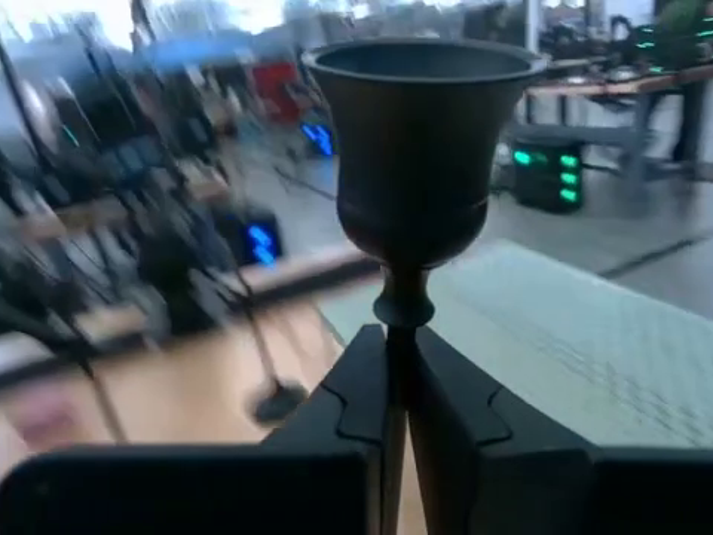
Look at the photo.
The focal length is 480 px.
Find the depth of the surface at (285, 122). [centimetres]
545.9
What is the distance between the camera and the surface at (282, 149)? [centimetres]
552.4
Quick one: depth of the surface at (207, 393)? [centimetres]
58.5
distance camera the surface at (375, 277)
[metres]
0.825
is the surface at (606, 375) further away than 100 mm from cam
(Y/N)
Y
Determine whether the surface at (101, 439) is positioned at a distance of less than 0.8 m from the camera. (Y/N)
Y
